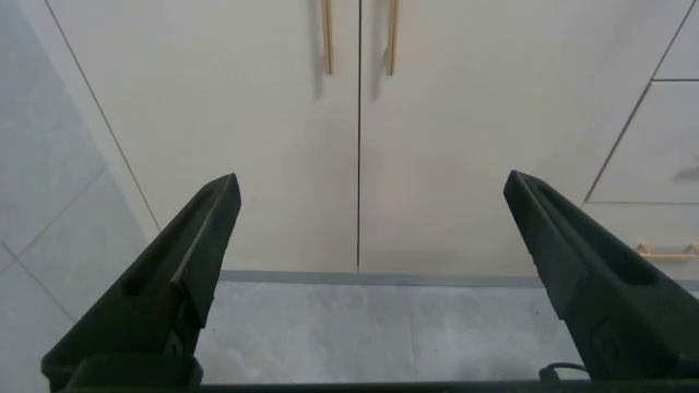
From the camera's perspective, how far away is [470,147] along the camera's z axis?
0.57 m

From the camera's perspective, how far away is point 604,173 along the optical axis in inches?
23.18

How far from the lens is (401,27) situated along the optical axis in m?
0.46

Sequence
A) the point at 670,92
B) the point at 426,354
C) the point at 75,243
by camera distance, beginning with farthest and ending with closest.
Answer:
the point at 426,354, the point at 75,243, the point at 670,92

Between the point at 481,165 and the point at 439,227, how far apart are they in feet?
0.50

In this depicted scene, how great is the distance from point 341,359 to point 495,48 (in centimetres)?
64.3

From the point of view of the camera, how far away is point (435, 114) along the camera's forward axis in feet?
1.75

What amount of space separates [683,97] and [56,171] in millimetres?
938

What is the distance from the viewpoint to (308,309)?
0.84 metres

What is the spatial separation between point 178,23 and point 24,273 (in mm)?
419

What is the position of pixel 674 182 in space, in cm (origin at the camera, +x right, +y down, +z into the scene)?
(55.5, -2.8, 59.5)

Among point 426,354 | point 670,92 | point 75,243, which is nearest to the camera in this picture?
point 670,92

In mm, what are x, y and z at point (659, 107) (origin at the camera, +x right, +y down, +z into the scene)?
(456, -135, 513)

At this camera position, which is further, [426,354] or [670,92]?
[426,354]

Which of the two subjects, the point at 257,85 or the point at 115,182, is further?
the point at 115,182

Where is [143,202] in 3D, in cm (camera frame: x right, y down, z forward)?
(-38.8, 0.5, 67.3)

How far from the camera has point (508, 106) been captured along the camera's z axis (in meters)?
0.52

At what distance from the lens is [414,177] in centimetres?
61.1

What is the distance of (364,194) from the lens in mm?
638

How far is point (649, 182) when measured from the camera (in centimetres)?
59.8

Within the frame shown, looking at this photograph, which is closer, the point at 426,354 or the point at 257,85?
the point at 257,85

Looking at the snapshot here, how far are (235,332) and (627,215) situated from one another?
2.707ft

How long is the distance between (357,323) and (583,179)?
21.19 inches
